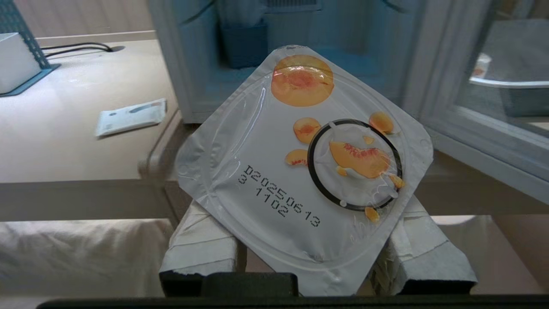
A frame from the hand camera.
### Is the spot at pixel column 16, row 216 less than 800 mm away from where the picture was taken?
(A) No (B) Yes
(B) Yes

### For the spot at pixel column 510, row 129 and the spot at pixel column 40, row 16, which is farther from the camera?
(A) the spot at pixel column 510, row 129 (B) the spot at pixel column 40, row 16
(B) the spot at pixel column 40, row 16

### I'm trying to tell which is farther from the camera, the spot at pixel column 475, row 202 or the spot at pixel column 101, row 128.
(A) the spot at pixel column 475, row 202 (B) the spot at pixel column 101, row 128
(B) the spot at pixel column 101, row 128

